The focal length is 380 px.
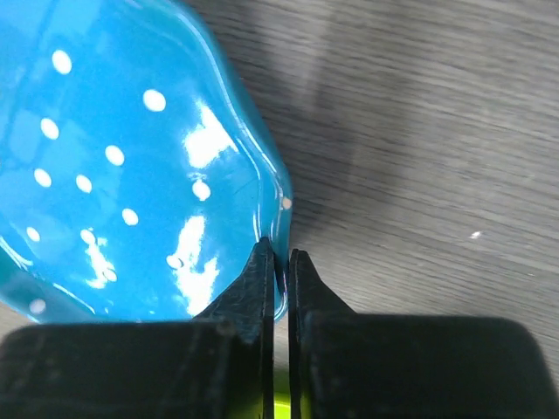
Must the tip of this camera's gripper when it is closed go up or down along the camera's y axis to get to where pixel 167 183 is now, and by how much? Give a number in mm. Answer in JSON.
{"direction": "up", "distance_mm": 28}

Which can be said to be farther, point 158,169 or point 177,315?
point 177,315

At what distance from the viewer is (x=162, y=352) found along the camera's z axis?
0.03 metres

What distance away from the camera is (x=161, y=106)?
13.6cm

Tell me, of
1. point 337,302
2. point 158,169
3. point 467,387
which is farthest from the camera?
point 158,169

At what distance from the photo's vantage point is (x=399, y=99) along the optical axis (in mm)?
118

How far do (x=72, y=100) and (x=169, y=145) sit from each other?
0.04 metres

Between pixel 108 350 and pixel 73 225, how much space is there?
17.4 centimetres

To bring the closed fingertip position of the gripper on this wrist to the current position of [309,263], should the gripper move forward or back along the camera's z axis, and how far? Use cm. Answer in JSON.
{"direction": "back", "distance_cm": 2.9}

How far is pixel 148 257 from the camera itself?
180mm

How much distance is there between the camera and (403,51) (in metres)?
0.11

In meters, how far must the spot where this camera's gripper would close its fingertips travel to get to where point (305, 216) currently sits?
0.02

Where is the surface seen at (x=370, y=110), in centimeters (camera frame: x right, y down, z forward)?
(3.0, -3.3, 12.3)

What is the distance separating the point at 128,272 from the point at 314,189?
0.11 meters

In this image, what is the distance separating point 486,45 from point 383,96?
0.03 metres

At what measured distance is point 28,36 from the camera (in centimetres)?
13.8

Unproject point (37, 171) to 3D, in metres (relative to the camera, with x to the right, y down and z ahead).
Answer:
(-0.109, -0.017, 0.173)

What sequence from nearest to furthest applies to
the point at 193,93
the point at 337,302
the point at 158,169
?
the point at 337,302 → the point at 193,93 → the point at 158,169

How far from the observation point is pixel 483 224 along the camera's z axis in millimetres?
132

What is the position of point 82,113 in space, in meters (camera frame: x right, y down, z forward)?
(-0.076, -0.037, 0.148)

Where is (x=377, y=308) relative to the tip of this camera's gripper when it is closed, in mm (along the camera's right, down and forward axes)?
(42, 27, 17)

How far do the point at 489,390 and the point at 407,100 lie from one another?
103mm

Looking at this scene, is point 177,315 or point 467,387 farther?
point 177,315

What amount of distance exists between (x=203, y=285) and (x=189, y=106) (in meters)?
0.09

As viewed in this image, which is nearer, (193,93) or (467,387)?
(467,387)

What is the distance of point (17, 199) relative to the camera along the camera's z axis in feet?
0.61

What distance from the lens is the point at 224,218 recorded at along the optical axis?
154 millimetres
